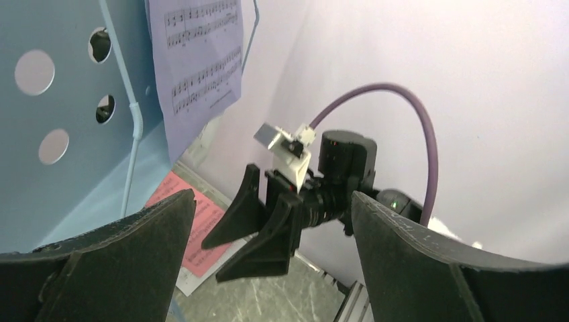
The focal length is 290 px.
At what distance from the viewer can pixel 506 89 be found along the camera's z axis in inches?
19.66

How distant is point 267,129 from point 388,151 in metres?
0.39

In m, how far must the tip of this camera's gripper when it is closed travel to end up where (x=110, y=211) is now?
0.13

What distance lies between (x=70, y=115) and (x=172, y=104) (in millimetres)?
79

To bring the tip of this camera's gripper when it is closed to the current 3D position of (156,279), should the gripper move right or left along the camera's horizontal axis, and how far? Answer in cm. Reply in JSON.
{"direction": "left", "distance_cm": 4.0}

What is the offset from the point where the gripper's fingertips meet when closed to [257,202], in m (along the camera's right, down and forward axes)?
(-0.028, 0.035, 0.229)

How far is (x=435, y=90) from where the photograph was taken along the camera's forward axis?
0.55 metres

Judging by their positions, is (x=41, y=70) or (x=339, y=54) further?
(x=339, y=54)

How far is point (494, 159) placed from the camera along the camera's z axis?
0.54 meters

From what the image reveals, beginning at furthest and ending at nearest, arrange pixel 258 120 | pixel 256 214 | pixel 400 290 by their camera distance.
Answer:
pixel 258 120 > pixel 256 214 > pixel 400 290

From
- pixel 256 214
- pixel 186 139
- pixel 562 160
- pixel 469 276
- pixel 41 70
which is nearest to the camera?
pixel 469 276

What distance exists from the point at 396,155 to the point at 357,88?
0.17 metres

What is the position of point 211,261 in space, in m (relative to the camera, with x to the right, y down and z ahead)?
(-0.169, 0.230, 0.676)

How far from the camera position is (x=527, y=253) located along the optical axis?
1.853 feet

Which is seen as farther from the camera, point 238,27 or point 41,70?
point 238,27

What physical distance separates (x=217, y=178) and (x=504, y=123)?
731mm

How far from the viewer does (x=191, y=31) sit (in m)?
0.23

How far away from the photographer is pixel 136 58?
199mm

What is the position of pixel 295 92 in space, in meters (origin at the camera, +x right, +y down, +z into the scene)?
(0.028, -0.168, 0.688)

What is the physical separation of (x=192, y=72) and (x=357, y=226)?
19.2 centimetres

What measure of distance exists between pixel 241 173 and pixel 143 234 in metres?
0.77

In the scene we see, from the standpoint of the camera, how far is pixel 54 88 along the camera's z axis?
0.479ft

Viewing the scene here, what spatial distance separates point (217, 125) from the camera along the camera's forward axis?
839mm

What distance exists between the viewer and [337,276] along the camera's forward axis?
78.6 centimetres

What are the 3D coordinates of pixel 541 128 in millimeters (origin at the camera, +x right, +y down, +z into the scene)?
(444, -59, 494)

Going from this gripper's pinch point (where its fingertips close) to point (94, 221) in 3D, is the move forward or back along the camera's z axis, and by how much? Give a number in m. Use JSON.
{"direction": "forward", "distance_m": 0.041}

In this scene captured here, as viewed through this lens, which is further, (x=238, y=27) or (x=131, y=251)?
(x=238, y=27)
